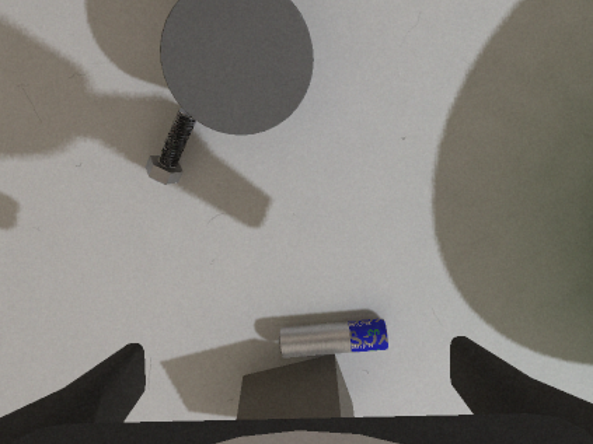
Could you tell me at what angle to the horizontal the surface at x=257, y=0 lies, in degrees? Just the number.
0
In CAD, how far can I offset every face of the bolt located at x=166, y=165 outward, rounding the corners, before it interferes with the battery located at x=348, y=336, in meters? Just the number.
0.086
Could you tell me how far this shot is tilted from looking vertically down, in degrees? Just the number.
27
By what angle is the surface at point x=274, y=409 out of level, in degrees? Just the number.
90
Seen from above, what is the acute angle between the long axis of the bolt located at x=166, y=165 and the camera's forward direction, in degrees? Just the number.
27
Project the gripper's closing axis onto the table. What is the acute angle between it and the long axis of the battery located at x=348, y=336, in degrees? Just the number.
5
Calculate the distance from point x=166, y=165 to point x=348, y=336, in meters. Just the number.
0.112
